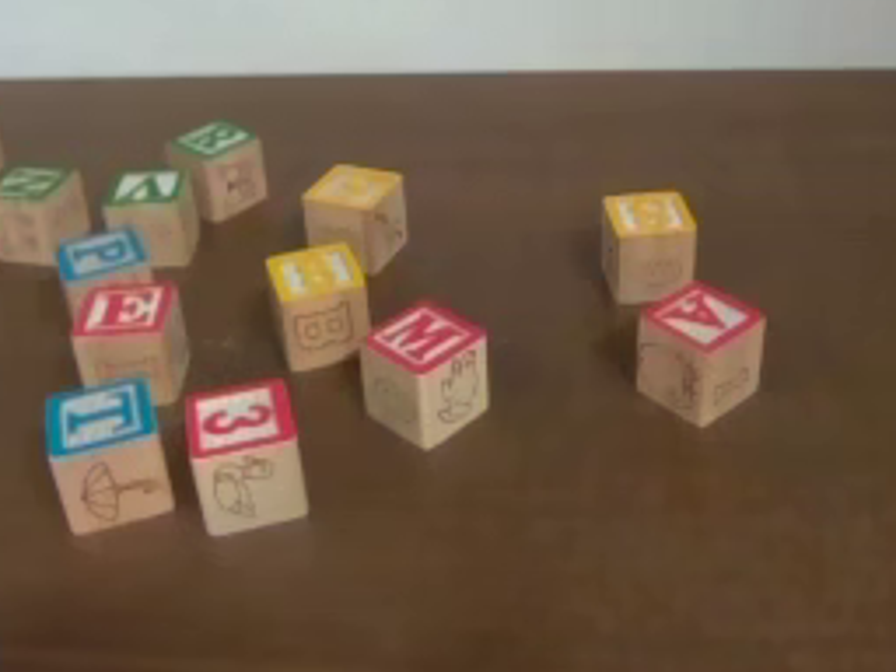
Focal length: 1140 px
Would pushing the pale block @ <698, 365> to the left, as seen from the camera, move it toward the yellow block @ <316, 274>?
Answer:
yes
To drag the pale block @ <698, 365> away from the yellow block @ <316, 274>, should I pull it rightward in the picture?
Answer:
yes
